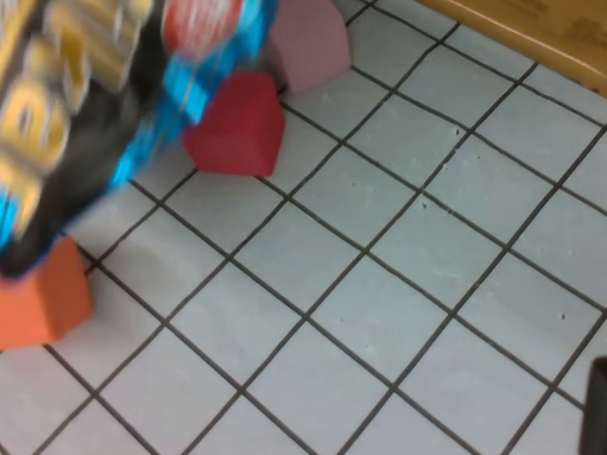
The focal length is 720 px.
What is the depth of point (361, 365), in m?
0.294
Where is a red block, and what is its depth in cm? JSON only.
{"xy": [236, 125], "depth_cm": 31.6}
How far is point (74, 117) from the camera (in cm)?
23.1
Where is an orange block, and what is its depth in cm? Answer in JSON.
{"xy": [27, 297], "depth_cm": 27.0}
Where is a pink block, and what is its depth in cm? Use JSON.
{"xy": [309, 30], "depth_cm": 34.3}
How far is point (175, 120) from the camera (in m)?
0.254
